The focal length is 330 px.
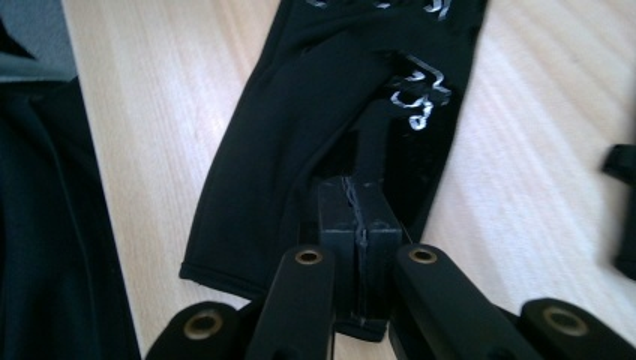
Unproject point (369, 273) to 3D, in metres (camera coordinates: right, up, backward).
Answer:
(0.012, -0.022, -0.076)

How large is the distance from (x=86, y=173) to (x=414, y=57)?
0.719 feet

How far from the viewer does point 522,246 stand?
13.7 cm

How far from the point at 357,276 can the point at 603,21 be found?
17.5 centimetres

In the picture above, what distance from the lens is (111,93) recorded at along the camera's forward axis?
169 mm

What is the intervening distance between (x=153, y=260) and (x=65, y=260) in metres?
0.069

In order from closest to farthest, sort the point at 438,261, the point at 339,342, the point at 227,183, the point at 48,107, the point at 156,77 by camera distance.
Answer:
the point at 438,261, the point at 339,342, the point at 227,183, the point at 156,77, the point at 48,107

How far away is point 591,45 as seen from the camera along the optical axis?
0.494ft

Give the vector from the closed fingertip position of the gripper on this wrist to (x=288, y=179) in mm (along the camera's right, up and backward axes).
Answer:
(-20, 9, -16)

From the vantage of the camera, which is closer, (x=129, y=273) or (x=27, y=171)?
(x=129, y=273)

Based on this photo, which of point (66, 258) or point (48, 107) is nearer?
point (66, 258)

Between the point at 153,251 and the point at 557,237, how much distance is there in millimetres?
178

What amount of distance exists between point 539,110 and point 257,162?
0.129 meters

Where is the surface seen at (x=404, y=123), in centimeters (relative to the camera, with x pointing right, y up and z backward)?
(3.7, 2.4, -13.8)

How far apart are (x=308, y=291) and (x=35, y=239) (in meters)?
0.191

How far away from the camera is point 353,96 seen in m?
0.140

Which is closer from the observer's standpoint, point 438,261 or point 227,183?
point 438,261

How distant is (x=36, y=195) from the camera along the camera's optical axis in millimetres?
193

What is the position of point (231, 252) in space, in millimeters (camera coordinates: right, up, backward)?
(-32, -27, -123)

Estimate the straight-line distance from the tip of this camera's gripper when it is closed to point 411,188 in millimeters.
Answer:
30

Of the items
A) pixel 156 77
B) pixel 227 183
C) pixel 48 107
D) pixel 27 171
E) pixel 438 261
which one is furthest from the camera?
pixel 48 107

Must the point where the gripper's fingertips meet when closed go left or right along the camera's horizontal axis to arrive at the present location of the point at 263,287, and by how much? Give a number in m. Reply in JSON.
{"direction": "left", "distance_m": 0.029}

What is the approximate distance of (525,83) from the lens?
15.0 cm

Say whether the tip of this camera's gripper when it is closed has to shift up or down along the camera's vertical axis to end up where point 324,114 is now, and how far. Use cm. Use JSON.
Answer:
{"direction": "up", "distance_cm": 3.7}

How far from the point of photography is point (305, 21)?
154 mm

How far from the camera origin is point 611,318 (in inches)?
5.08

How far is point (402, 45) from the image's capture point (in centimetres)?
14.6
